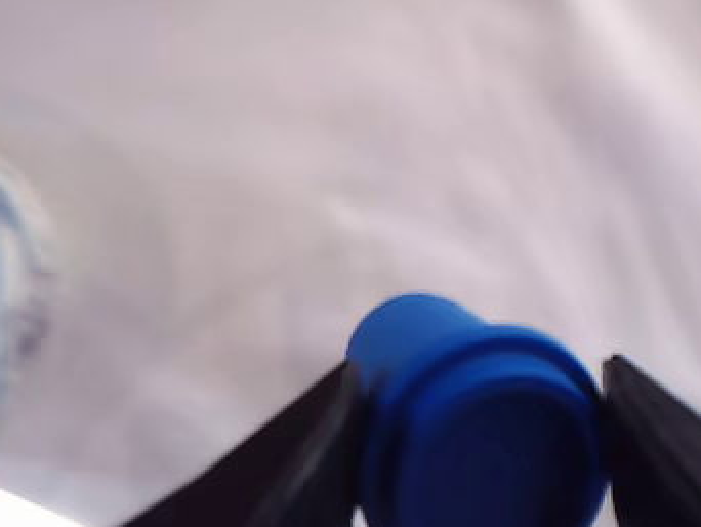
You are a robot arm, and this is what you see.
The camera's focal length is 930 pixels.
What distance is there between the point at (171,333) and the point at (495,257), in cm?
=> 8.6
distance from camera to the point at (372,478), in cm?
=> 12.4
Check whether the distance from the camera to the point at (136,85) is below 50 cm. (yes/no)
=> yes
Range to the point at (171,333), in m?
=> 0.241
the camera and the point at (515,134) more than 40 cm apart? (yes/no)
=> no
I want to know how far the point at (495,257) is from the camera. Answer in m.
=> 0.248
